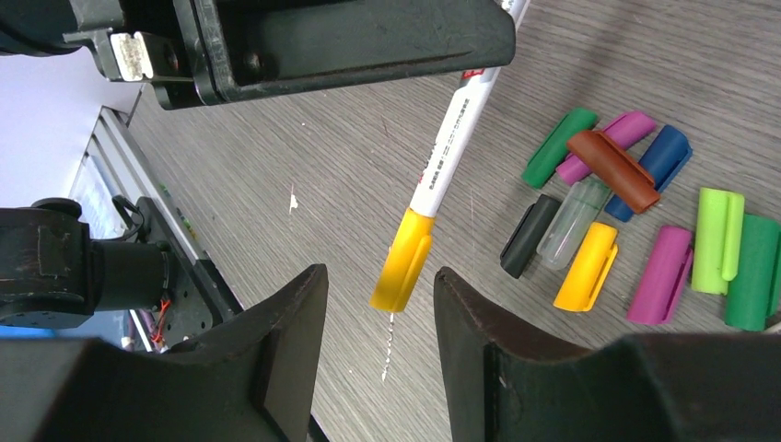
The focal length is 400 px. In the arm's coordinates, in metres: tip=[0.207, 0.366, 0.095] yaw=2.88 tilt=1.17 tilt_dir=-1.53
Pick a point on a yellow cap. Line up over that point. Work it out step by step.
Yellow cap: pixel (402, 261)
Going straight down, the gripper lands at: (466, 283)
Gap right in the image ≈ 0.015 m (measured in the arm's xy plane; from this camera angle, the point appears left of the landing spot)
Gap up in the image ≈ 0.004 m
Image right, in the arm's axes = (cos(yaw), sin(yaw)) = (cos(2.88), sin(2.88)) = (-0.966, 0.259)
Image up, in the arm's axes = (-sin(yaw), cos(yaw)) = (-0.259, -0.966)
Move = gap right × image right + gap up × image up = 0.015 × (-0.966, 0.259) + 0.004 × (-0.259, -0.966) = (-0.016, 0.000) m
Target = tip + move = (0.207, 0.366) + (-0.016, 0.000) = (0.191, 0.366) m
Distance to move = √((-0.016)² + 0.000²) = 0.016 m
Lined up to begin with (within 0.02 m)? 0.016 < 0.02, so yes
